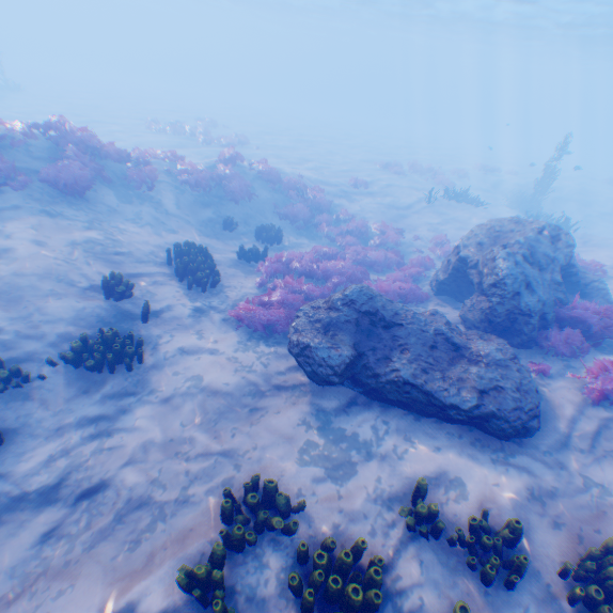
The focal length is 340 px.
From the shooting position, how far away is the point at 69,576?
4567 mm

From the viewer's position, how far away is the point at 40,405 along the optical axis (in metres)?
6.40

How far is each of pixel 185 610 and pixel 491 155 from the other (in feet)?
169

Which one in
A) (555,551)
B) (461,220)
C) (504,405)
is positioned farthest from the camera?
(461,220)

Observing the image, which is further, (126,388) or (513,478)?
(126,388)

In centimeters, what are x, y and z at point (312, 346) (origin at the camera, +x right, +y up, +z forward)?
(13, -80, 674)

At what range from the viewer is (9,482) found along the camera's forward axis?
550 centimetres

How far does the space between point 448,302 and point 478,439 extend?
19.2 ft

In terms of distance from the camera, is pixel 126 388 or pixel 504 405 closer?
pixel 504 405

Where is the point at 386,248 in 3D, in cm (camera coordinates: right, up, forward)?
(379, 273, 1615)

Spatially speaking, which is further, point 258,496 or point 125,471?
point 125,471

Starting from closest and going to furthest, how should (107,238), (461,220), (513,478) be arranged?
(513,478)
(107,238)
(461,220)

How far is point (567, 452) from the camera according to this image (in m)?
5.85

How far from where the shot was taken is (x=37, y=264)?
27.4 ft

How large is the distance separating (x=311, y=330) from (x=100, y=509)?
4614 millimetres

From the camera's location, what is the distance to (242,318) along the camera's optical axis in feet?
30.0

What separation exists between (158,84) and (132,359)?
73.3 metres

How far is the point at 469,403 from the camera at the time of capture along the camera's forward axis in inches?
236

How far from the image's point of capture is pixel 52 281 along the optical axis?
8.14m

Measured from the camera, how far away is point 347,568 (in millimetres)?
4279

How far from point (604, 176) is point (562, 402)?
48.7m

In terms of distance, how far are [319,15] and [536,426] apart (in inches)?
2638

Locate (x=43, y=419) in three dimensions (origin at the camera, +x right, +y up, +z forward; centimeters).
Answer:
(-478, -206, 627)
